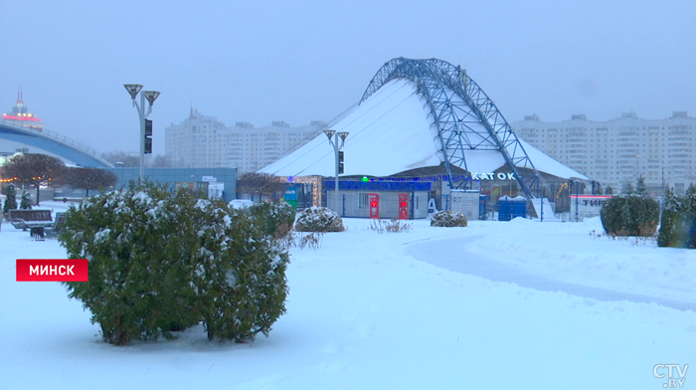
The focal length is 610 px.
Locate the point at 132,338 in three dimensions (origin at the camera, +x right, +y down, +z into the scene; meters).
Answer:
(-2.56, 1.71, 7.27)

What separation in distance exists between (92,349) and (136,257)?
1200 mm

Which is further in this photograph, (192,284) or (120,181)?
(120,181)

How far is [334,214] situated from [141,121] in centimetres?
1027

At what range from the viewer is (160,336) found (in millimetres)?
7559

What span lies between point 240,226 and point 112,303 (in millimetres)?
1639

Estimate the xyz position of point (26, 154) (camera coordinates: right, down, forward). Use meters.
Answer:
(-26.44, -3.31, 50.19)

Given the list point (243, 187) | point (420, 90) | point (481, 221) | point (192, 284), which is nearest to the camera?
point (192, 284)

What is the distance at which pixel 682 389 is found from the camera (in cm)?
596

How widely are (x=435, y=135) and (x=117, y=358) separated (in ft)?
187

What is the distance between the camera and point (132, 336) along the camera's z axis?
709cm

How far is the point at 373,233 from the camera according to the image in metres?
26.2

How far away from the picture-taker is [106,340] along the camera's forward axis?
7.12 metres

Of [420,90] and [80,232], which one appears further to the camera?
[420,90]

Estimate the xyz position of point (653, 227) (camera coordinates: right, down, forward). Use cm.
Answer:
(1189, 126, 2375)

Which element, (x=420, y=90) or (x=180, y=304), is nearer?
(x=180, y=304)

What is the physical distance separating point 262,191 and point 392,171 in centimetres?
1186

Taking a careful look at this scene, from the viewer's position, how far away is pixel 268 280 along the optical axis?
7.06 metres

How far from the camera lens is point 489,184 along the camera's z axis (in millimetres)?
58625

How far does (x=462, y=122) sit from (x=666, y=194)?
45.2 meters

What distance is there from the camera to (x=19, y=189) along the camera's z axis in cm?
5688

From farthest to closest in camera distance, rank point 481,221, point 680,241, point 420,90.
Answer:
point 420,90
point 481,221
point 680,241

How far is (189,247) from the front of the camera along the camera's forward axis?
686cm
